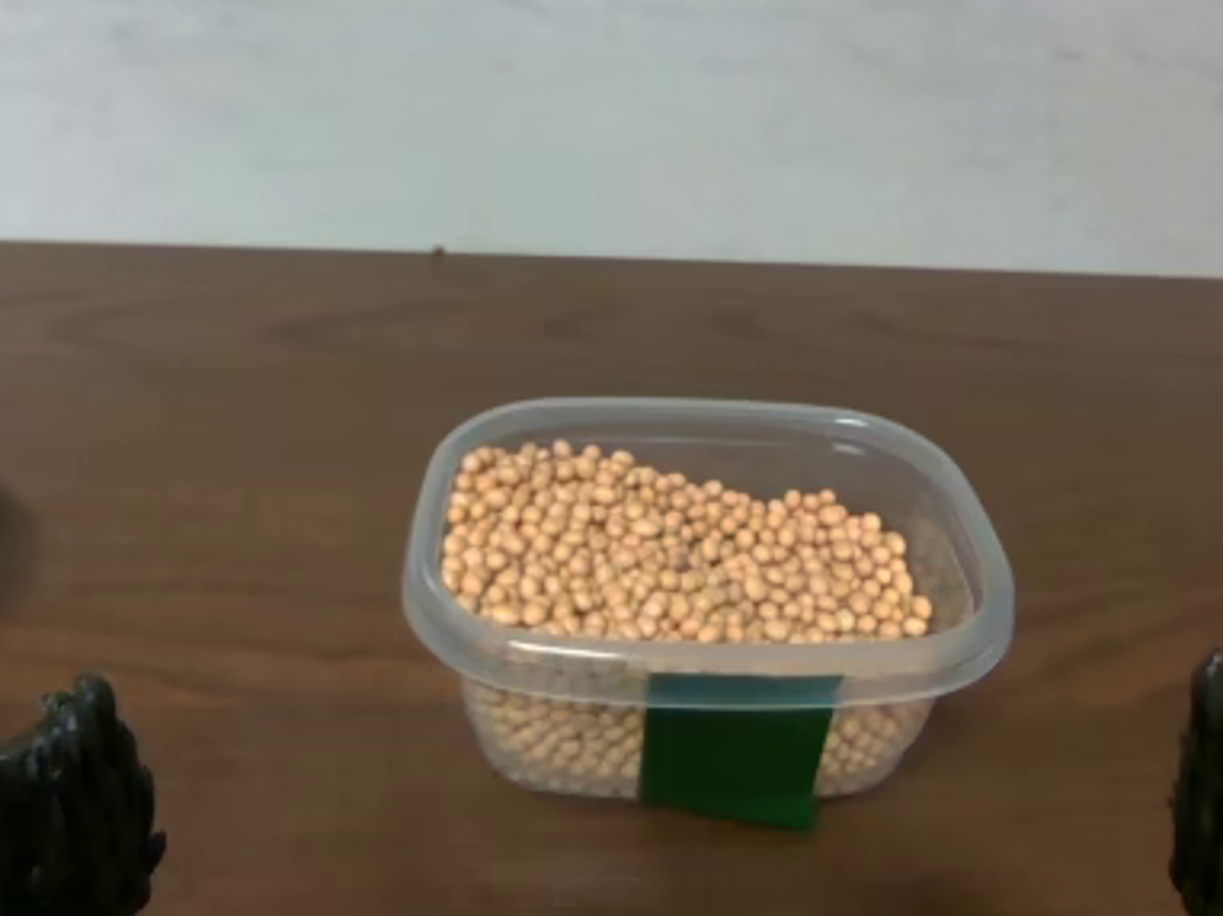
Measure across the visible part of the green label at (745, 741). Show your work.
True size ≈ 4.7 cm
Endpoints: (644, 724), (821, 754)
Size in pixels = √((821 - 644)² + (754 - 724)²) = 180 px
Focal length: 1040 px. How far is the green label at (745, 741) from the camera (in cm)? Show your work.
Depth = focal length · true size / size in pixels = 1040 · 4.7 / 180 = 27.2 cm
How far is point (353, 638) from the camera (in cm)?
33.9
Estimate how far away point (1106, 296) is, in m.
0.61
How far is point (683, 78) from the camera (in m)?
0.57
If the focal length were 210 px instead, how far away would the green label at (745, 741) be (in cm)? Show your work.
Depth = focal length · true size / size in pixels = 210 · 4.7 / 180 = 5.5 cm
